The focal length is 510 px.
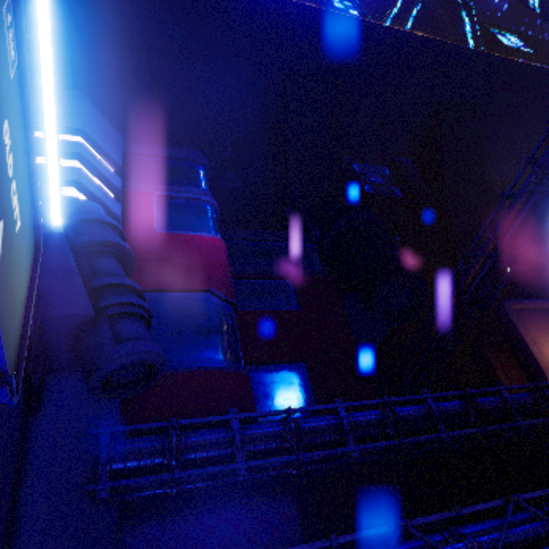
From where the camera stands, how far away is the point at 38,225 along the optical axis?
15238mm

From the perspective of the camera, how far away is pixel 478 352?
148 ft

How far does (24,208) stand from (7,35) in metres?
4.08

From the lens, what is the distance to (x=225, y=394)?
2576 centimetres

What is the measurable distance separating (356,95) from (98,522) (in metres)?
66.0

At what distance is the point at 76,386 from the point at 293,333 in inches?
792

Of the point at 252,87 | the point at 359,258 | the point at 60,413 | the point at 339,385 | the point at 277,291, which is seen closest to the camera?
the point at 60,413

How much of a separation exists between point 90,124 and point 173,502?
23531 mm

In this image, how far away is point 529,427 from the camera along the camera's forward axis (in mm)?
26498

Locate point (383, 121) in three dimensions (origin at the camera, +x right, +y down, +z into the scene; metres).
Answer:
(17.22, -23.85, 76.26)

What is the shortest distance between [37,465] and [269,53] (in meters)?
59.7

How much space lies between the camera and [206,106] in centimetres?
7044

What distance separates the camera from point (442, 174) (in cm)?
7433

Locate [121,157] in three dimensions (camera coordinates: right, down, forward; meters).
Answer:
(-9.85, -7.85, 35.82)

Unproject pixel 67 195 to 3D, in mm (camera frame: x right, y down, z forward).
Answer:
(-10426, -4154, 28449)

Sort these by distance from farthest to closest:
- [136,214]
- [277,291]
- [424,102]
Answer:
1. [424,102]
2. [277,291]
3. [136,214]

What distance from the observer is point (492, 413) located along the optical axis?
26.0 meters

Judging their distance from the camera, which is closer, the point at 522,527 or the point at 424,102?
the point at 522,527

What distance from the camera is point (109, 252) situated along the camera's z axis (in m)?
21.5

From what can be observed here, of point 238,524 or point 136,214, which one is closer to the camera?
point 238,524

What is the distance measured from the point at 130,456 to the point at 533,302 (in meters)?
37.5

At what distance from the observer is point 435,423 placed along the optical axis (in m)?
25.0

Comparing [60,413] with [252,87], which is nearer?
[60,413]
